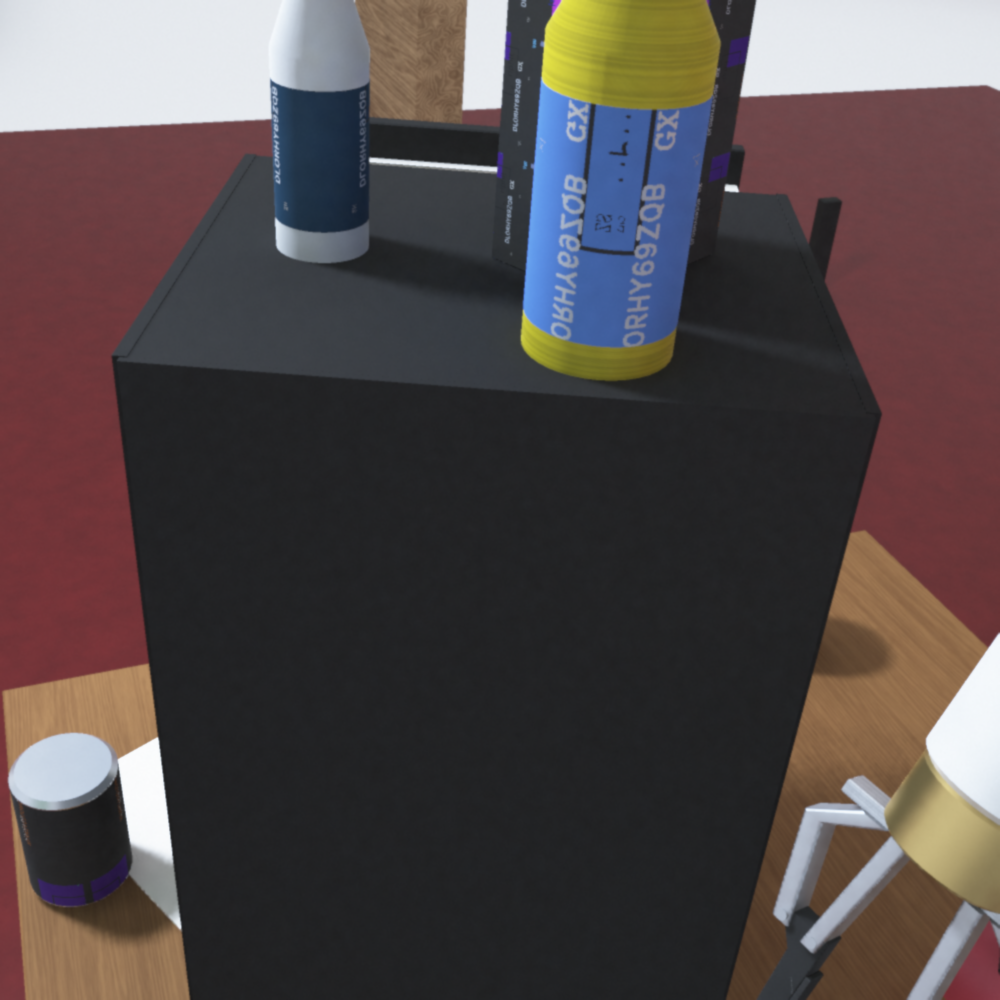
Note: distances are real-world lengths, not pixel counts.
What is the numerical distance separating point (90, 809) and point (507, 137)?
562mm

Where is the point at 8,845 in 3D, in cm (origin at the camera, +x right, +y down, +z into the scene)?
(-77.4, 54.4, 196.6)

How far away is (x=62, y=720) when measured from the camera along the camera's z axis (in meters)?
1.075

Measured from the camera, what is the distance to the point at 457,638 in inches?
22.31

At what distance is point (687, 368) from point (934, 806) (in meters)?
0.198

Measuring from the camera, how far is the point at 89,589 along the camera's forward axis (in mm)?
2510

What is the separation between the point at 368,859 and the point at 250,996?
142mm

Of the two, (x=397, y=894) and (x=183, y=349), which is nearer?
(x=183, y=349)

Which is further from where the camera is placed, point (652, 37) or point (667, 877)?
point (667, 877)

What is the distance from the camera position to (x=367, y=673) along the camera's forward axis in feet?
1.905

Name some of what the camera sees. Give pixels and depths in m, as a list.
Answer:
- can (71, 819): 0.862 m

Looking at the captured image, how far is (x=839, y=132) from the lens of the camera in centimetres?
547.7

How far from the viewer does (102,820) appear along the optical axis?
2.890ft

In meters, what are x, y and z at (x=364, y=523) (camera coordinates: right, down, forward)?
(-0.058, 0.010, 0.534)

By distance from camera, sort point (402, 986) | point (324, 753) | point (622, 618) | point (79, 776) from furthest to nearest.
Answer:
point (79, 776) → point (402, 986) → point (324, 753) → point (622, 618)

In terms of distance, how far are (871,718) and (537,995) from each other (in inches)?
21.39

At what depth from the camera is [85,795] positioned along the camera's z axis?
0.862 meters

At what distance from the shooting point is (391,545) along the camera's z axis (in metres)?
0.540
